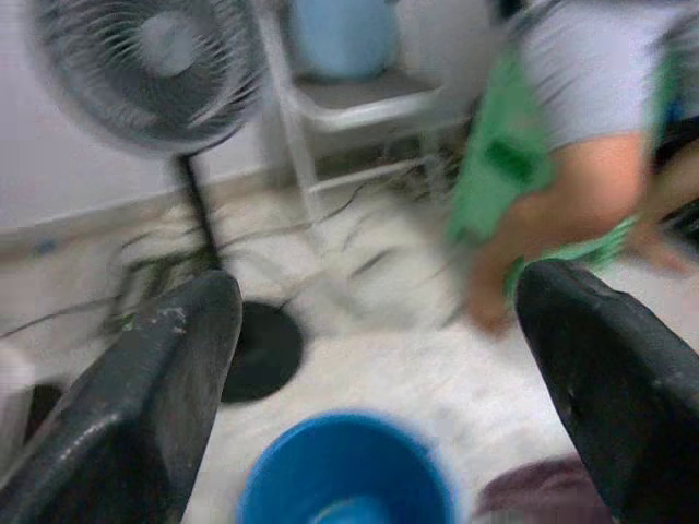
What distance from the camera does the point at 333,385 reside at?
930 millimetres

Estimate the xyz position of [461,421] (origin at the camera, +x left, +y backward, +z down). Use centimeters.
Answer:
(-21.4, -86.8, 31.1)

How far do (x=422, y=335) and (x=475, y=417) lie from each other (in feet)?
0.707

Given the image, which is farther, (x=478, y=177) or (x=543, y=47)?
(x=478, y=177)

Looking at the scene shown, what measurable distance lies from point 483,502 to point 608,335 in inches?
30.83

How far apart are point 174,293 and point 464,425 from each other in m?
0.879

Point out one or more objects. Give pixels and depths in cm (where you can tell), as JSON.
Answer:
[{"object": "pale floor", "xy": [362, 361], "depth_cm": 97.0}, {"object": "standing fan", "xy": [142, 54], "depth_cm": 51.3}, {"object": "blue plastic basin", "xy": [343, 469]}, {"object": "white folding chair", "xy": [351, 98]}]

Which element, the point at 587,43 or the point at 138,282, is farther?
the point at 138,282

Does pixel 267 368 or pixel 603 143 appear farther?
pixel 267 368

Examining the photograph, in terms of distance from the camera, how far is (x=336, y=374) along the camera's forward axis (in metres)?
0.947

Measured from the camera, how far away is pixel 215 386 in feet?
0.286

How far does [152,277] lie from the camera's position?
964 mm

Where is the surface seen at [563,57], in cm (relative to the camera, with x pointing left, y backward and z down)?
(-32.9, -68.7, -32.3)

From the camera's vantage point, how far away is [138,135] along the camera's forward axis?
54.1 cm

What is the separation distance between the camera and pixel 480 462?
81.3cm

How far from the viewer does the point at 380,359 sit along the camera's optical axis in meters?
0.971

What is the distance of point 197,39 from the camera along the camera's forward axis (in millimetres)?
536

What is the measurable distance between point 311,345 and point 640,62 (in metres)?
0.796
